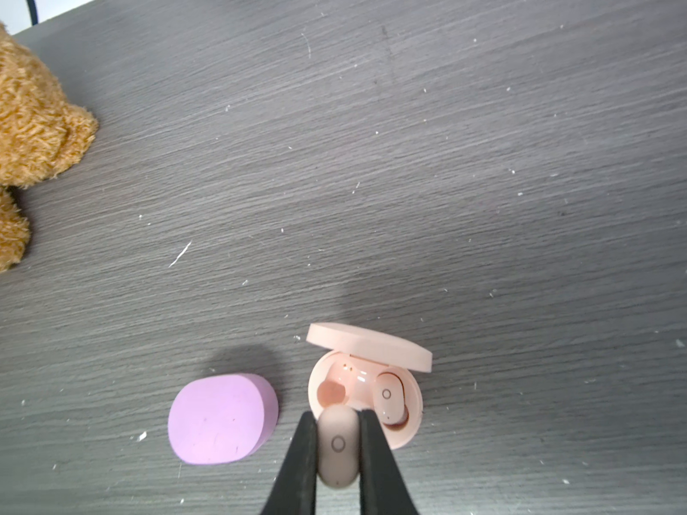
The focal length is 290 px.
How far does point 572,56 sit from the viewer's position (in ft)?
0.632

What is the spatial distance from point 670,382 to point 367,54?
264mm

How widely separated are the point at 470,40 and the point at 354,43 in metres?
0.089

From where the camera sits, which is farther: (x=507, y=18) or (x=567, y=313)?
(x=507, y=18)

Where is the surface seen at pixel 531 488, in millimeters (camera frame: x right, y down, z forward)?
(90, 103, 137)

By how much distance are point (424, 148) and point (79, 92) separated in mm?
367

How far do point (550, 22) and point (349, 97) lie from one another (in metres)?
0.145

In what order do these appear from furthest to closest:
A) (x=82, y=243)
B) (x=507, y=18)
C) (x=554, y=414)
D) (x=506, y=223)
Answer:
(x=82, y=243) > (x=507, y=18) > (x=506, y=223) > (x=554, y=414)

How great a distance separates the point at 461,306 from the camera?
0.165 metres

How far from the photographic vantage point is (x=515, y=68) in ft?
0.655

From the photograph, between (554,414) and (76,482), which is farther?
(76,482)

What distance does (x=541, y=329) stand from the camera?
0.154 metres

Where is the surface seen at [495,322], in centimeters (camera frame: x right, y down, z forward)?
(8.4, 3.4, 15.9)

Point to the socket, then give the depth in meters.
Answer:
[331, 392], 0.151 meters

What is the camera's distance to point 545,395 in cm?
14.5

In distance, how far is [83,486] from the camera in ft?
0.612

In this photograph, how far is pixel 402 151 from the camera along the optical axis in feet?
0.660

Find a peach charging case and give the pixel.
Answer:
(411,428)

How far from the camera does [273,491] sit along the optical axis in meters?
0.062

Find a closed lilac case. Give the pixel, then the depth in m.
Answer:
[223,419], 0.152 m
